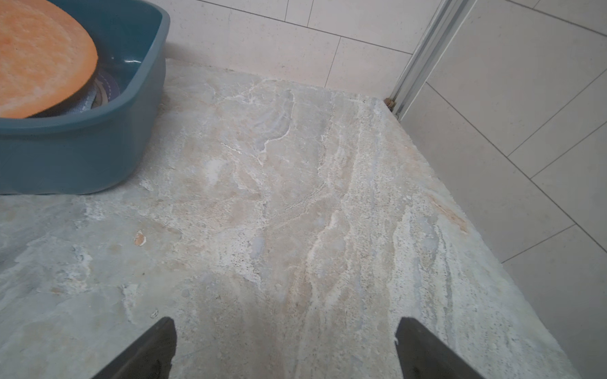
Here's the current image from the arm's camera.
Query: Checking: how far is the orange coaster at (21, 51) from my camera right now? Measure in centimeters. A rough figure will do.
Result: 16 cm
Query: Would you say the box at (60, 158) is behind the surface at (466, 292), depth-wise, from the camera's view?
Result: no
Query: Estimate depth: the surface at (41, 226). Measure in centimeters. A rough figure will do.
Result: 14 cm
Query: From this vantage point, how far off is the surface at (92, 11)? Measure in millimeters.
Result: 245 mm
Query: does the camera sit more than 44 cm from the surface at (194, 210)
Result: no
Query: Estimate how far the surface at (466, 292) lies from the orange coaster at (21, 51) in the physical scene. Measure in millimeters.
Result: 414 mm
